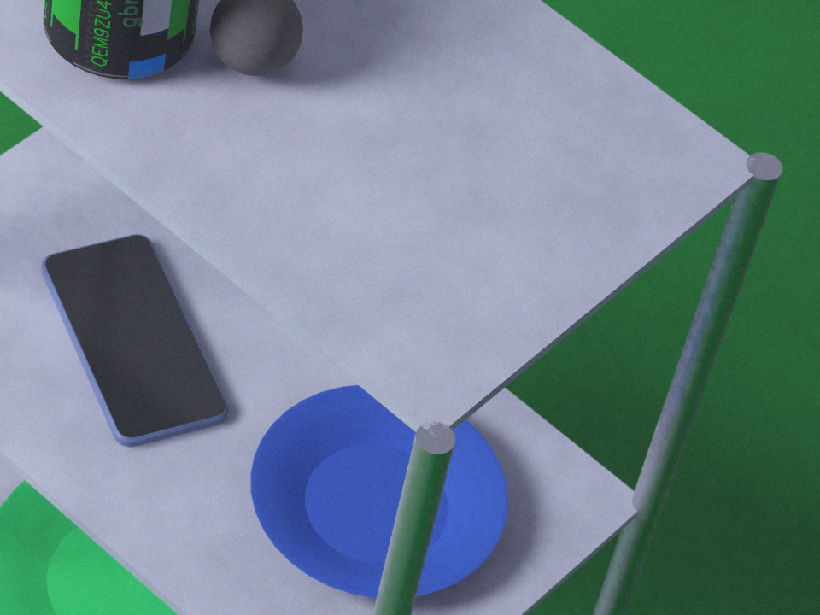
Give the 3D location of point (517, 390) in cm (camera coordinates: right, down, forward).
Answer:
(7.8, 6.0, 224.2)

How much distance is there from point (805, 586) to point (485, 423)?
430 millimetres

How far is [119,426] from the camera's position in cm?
178.3

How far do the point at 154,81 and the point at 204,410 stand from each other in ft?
0.980

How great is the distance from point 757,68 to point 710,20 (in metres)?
0.060

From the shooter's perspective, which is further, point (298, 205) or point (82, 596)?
point (82, 596)

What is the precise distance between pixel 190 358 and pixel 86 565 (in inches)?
12.38

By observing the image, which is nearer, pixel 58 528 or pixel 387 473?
pixel 387 473

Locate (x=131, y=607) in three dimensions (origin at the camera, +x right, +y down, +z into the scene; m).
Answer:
(-0.186, 0.201, 2.069)

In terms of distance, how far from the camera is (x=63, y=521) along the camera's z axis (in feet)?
6.892

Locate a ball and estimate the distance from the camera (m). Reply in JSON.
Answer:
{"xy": [256, 34], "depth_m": 1.532}

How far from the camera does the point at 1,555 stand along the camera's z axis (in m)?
2.063

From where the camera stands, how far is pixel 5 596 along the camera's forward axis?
2.044m

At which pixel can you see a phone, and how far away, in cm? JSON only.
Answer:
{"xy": [134, 340], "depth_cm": 182.3}

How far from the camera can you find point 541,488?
180.7 cm

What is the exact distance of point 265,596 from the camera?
68.28 inches

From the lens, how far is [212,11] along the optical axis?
5.219ft

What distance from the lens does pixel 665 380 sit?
2.267m

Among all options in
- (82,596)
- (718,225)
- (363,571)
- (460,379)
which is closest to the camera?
(460,379)
